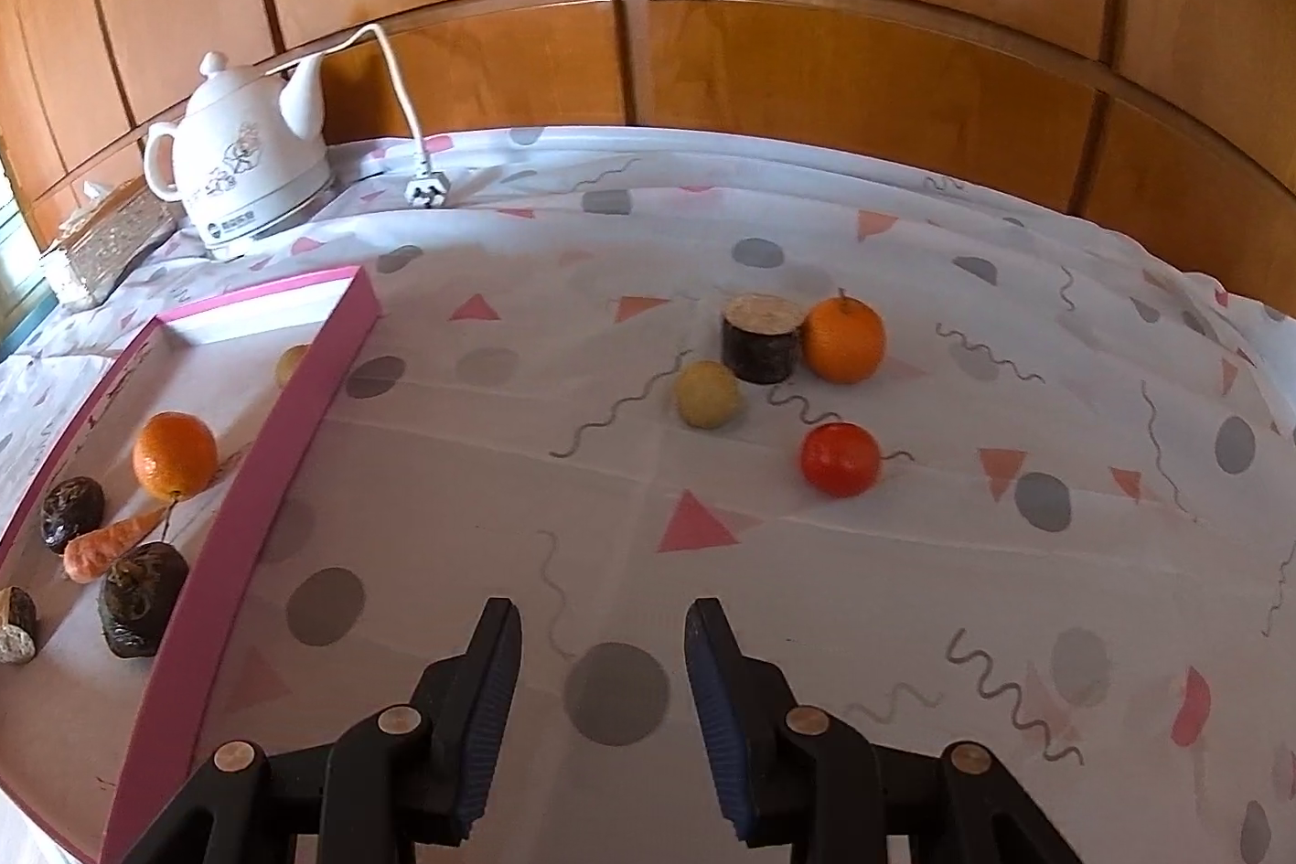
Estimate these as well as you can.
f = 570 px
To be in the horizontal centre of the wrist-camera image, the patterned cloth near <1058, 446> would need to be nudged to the left.
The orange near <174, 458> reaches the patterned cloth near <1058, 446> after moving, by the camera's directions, 39 cm right, 1 cm up and 1 cm forward.
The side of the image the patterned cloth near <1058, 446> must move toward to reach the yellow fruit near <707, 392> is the left.
